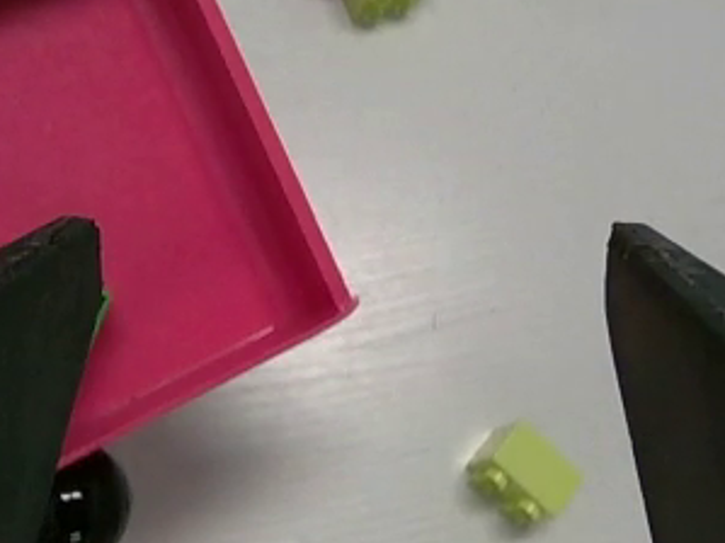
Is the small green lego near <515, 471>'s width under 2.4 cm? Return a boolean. false
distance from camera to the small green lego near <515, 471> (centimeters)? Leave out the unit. 34.9
